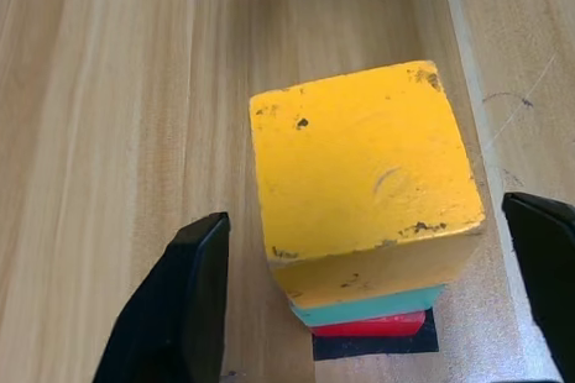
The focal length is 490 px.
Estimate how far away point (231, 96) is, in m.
0.244
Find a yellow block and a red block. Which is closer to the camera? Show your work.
Yellow block: pixel (372, 210), depth: about 9.7 cm
Red block: pixel (395, 326), depth: about 17.0 cm
Depths: 9.7 < 17.0
Answer: yellow block
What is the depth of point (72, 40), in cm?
26.8
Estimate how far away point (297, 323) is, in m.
0.199
